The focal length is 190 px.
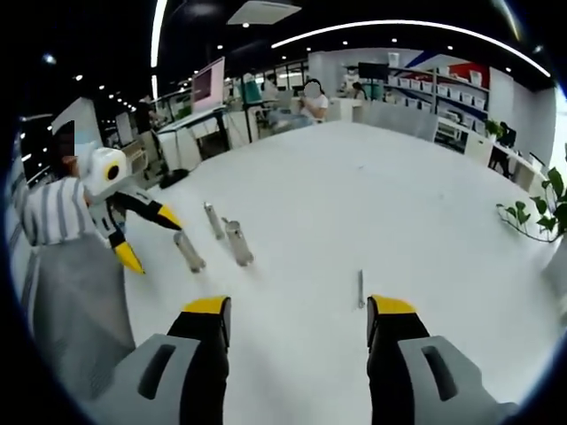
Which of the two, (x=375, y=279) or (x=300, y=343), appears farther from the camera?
(x=375, y=279)

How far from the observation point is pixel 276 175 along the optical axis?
1.476 feet

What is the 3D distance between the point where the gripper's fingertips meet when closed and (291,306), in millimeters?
78

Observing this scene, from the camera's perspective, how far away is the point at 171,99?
11.798 feet

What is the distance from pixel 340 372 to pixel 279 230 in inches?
8.60

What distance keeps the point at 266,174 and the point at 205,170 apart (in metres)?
0.23

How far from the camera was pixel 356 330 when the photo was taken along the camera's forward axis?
0.16 meters

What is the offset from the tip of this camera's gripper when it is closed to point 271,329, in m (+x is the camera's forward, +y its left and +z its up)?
(0.045, 0.027, -0.059)

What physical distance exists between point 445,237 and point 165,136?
7.752ft

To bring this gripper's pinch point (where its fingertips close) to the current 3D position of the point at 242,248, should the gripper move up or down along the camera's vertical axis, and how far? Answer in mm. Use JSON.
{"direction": "up", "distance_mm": 21}

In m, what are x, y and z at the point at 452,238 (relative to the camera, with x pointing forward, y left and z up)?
(0.236, -0.274, -0.040)

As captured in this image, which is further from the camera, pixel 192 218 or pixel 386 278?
pixel 192 218

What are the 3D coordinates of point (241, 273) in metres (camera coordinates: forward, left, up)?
(0.233, 0.069, -0.076)

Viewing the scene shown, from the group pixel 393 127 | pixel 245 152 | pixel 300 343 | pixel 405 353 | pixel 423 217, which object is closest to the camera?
pixel 405 353

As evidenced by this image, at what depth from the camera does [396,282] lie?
0.20 metres

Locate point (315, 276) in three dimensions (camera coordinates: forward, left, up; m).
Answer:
(0.221, -0.027, -0.075)

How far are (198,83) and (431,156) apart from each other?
3.706ft

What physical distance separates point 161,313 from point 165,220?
13.5 cm

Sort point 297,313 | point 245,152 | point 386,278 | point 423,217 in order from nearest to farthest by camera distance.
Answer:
1. point 297,313
2. point 386,278
3. point 423,217
4. point 245,152

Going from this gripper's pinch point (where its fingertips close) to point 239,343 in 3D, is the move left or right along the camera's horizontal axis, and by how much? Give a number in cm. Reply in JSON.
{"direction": "left", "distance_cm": 6.1}

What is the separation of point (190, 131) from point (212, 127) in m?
0.27

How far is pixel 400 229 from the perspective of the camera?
0.27m

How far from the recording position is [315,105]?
208.6cm

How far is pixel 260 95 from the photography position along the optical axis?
5.345ft

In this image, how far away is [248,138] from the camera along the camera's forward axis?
2.03 m

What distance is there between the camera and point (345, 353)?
14.2 centimetres

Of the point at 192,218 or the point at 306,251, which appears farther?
the point at 192,218
